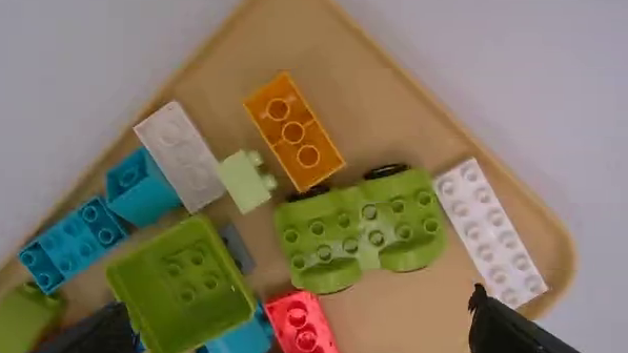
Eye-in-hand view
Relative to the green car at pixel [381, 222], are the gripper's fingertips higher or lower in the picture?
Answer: Lower.
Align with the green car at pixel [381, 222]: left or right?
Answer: Right.
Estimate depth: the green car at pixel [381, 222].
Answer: 0.240 m.
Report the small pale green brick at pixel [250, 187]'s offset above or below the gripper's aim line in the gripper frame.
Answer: Down: 0.037 m.
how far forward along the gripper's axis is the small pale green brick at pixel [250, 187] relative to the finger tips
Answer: 0.136 m.
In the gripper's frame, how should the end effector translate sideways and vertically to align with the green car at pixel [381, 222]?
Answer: Right: 0.047 m, then down: 0.059 m.
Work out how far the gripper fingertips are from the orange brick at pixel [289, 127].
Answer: 0.158 m.
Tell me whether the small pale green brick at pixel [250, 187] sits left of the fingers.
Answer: Yes.
